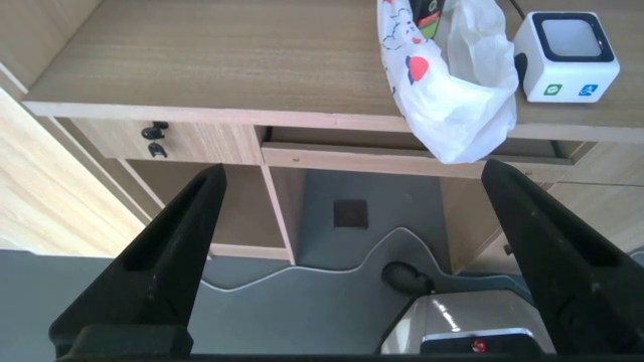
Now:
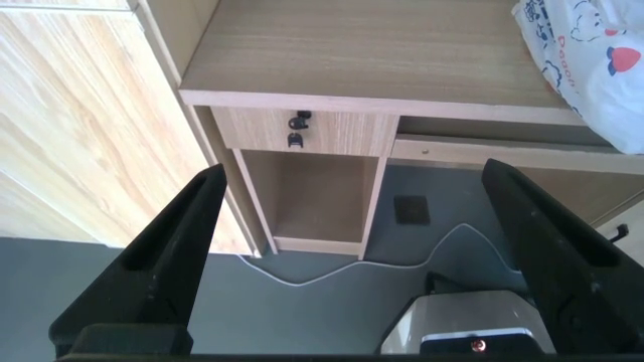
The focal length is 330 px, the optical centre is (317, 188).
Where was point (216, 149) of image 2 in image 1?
[97, 158]
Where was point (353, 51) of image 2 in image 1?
[209, 61]
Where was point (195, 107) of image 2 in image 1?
[56, 118]
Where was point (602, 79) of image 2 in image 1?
[406, 88]
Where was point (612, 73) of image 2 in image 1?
[411, 83]
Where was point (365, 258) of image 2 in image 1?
[298, 263]
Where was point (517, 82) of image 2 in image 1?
[365, 90]
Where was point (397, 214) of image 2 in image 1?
[336, 218]
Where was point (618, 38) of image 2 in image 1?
[417, 47]
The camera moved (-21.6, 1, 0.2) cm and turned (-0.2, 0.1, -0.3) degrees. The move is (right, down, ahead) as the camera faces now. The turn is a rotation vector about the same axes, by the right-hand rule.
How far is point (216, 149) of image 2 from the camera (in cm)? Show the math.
Same point in image 1: (97, 158)
Lens distortion: small
Without the rotation = (97, 158) rotated by (0.2, -0.1, 0.3) degrees = (96, 156)
Disparity in x = 96 - 216 = -120 px
Pixels from centre = 96 - 317 = -221 px
Depth = (focal length * move right - pixels from centre * move ahead) / disparity = (330 * (-21.6) - (-221) * 0.2) / (-120) = (-7128 - (-44.2)) / (-120) = -7083.8 / (-120) = 59.0 cm
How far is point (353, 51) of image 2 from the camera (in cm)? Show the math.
Same point in image 1: (209, 61)
Lens distortion: small
Without the rotation = (209, 61) rotated by (0.2, -0.1, 0.3) degrees = (209, 59)
Disparity in x = 209 - 353 = -144 px
Pixels from centre = 209 - 317 = -108 px
Depth = (focal length * move right - pixels from centre * move ahead) / disparity = (330 * (-21.6) - (-108) * 0.2) / (-144) = (-7128 - (-21.6)) / (-144) = -7106.4 / (-144) = 49.3 cm
